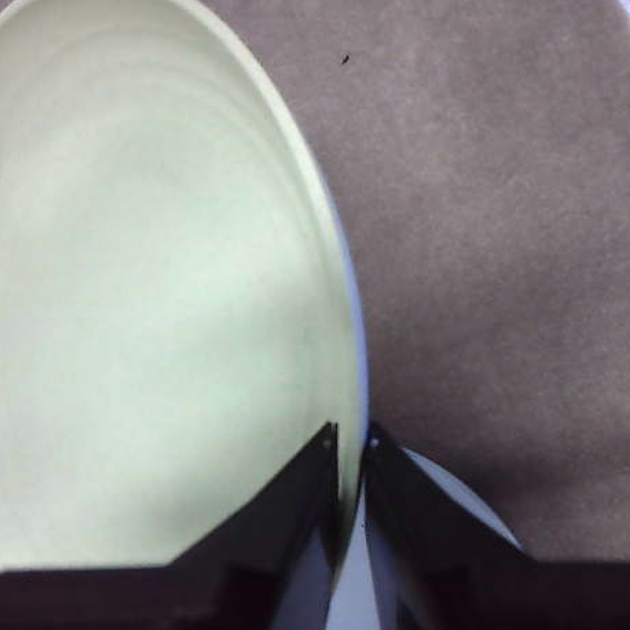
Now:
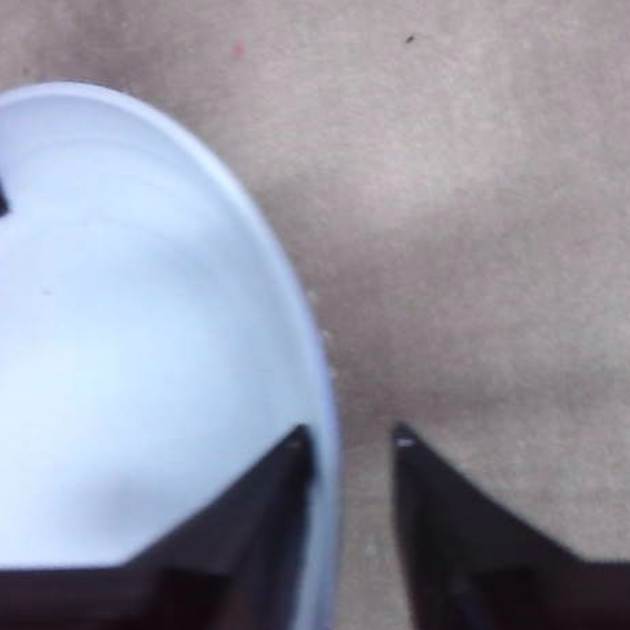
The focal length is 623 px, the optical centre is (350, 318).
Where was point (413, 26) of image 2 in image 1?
[347, 46]
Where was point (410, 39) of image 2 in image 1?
[346, 59]
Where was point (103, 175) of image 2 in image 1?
moved
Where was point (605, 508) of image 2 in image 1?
[623, 515]
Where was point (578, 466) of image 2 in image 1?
[585, 472]
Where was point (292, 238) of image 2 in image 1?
hidden
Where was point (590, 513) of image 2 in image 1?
[608, 524]
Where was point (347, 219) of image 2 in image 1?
hidden
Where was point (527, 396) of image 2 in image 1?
[518, 402]
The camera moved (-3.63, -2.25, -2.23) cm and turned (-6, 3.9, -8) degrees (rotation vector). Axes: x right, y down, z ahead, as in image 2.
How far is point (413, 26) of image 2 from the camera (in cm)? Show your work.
In image 1: (347, 46)
Lens distortion: small
Without the rotation = (347, 46) rotated by (6, -3.9, 8) degrees = (348, -36)
Shift in x = 348 − 413 = -65 px
Pixels from centre = 348 − 350 = -2 px
Depth = (focal length × move right − pixels from centre × move ahead) / shift = (623 × (-3.63) − (-2) × (-2.23)) / (-65) = (-2261.49 − 4.46) / (-65) = -2265.95 / (-65) = 34.9 cm
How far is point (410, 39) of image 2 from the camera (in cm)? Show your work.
In image 1: (346, 59)
Lens distortion: small
Without the rotation = (346, 59) rotated by (6, -3.9, 8) degrees = (345, -22)
Shift in x = 345 − 410 = -65 px
Pixels from centre = 345 − 350 = -5 px
Depth = (focal length × move right − pixels from centre × move ahead) / shift = (623 × (-3.63) − (-5) × (-2.23)) / (-65) = (-2261.49 − 11.15) / (-65) = -2272.64 / (-65) = 35.0 cm
